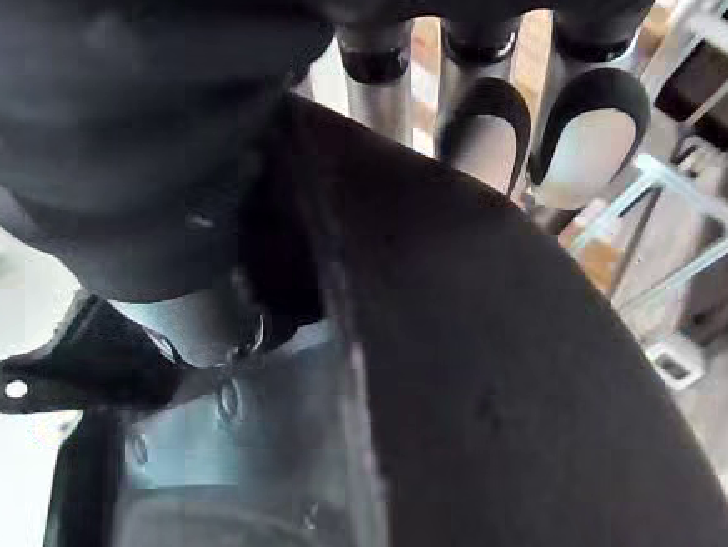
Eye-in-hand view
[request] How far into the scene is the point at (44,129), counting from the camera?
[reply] Somewhere near 4.5 cm.
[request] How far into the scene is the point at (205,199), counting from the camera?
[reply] Somewhere near 6.2 cm.
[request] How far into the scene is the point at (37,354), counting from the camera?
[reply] Somewhere near 14.1 cm.
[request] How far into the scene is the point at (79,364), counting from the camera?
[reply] Somewhere near 13.1 cm.
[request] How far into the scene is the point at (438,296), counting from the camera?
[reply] Somewhere near 6.6 cm.
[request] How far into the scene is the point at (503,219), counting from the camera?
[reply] Somewhere near 7.8 cm.
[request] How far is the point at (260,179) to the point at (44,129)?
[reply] Straight line: 2.7 cm.
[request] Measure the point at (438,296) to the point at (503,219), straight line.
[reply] Somewhere around 2.1 cm.
